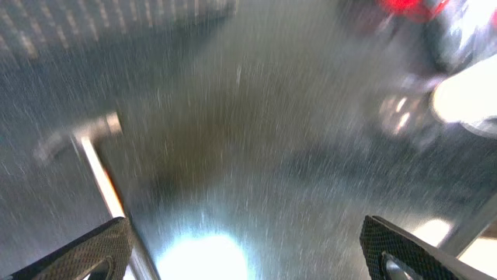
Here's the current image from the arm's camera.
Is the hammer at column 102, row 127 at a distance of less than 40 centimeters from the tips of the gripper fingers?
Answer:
yes
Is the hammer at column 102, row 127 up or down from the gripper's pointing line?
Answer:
down
